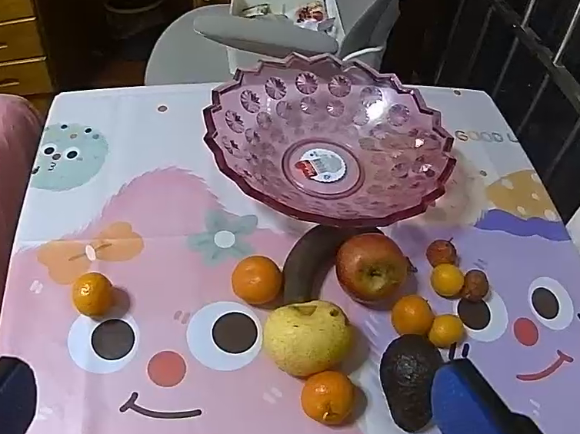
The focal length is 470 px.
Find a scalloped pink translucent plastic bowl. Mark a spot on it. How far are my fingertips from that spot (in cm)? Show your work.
Where the fingertips would meet: at (228, 352), depth ≈ 13.1 cm
Scalloped pink translucent plastic bowl: at (323, 139), depth ≈ 57.8 cm
Forward = object depth - fingertip depth = 57.8 - 13.1 = 44.7 cm
Right of the fingertips ≈ 11.8 cm
Down from the fingertips ≈ -14.7 cm
Distance = √(forward² + right² + down²) = √(44.7² + 11.8² + (-14.7)²) = 48.5 cm
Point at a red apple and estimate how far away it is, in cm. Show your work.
Location: (370, 264)
Edge pixels: (348, 238), (392, 294)
Apparent size = √((392 - 348)² + (294 - 238)²) = 71 px
Real size ≈ 6.5 cm
Distance = focal length · real size / apparent size = 470 · 6.5 / 71 = 43.0 cm
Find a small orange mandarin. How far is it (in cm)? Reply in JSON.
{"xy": [92, 289], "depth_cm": 41.3}
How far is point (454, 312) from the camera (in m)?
0.438
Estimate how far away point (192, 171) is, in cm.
54.5
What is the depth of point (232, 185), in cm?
53.2
